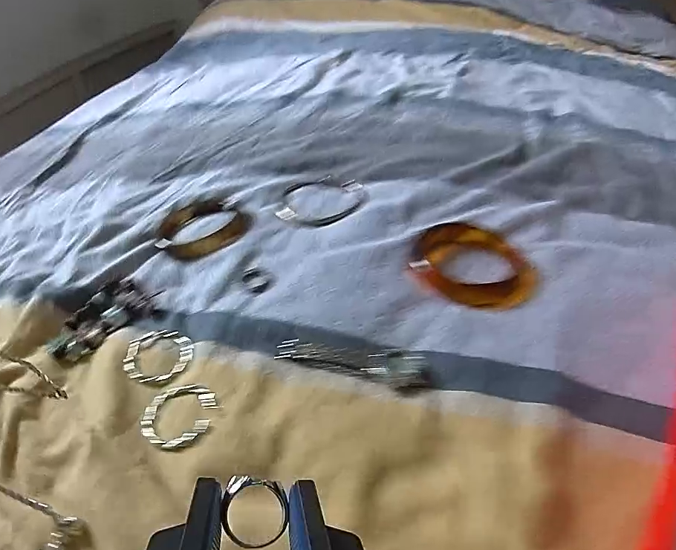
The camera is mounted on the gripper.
Prompt: I'd like the distance from the camera to point <310, 548>. Tell me briefly.
Response: The z-distance from the camera to point <310, 548> is 7.6 cm.

Prompt: Find the depth of the striped bedspread near <393, 464>. Tell me briefly.
Response: The depth at the striped bedspread near <393, 464> is 18.5 cm.

Prompt: Estimate the camera's range to point <53, 548>. Tell me briefly.
Response: The depth at point <53, 548> is 15.3 cm.

Prompt: Which of point <136, 21> and point <33, 407> is at the front, depth-wise? Use a full sentence.
Response: In the depth comparison of point <136, 21> and point <33, 407>, the closer one is point <33, 407>.

Prompt: If I'm looking through this camera, how far away is point <553, 417>? Use a full sentence.
Response: Relative to the camera, point <553, 417> sits at a depth of 19.6 cm.

Prompt: How far does point <99, 441> lie from the point of view of this shot? Tell me briefly.
Response: Along the camera's viewing axis, point <99, 441> is 20.0 cm out.

Prompt: Quick one: depth of point <345, 472>? Use a full sentence.
Response: As far as I can tell, point <345, 472> is 18.4 cm from the camera.

